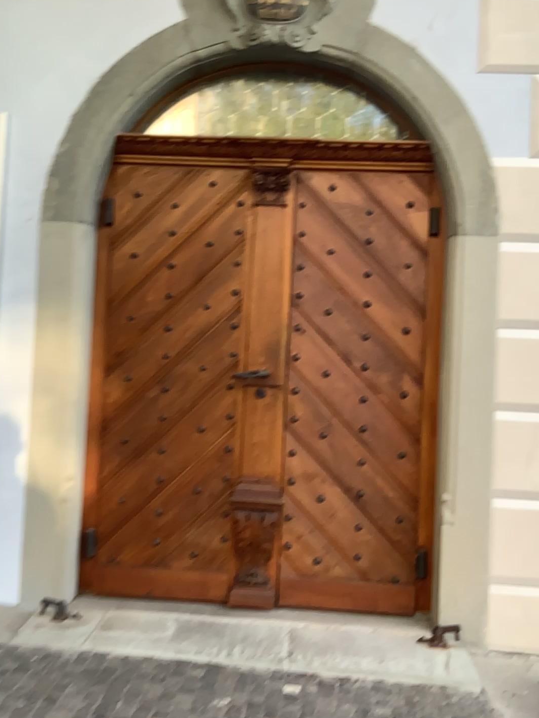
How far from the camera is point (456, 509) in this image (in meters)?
3.62

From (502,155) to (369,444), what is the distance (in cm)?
144

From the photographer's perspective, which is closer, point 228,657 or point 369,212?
point 228,657

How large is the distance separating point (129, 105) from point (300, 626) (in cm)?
250

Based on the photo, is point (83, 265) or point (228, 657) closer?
point (228, 657)

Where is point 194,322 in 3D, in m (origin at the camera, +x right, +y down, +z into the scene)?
(-0.36, -0.17, 3.83)

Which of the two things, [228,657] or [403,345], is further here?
[403,345]

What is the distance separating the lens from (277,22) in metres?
3.66

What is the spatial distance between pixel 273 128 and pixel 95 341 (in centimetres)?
134

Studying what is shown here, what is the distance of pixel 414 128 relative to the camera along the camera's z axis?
12.1 feet

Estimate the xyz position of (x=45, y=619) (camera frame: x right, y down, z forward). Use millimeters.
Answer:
(-1005, 1167, 3701)

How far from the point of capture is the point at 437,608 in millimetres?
3651

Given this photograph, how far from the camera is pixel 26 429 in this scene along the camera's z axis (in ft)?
12.1

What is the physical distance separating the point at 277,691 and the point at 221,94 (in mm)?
2661

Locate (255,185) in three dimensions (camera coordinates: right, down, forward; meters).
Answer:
(-0.07, -0.82, 3.82)

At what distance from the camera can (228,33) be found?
12.0 feet

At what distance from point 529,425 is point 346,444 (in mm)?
810

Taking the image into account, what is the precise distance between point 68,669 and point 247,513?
3.30 ft

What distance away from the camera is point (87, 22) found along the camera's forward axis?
3687 mm

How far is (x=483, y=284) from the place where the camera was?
3.61m

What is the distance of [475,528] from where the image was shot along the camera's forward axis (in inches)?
142
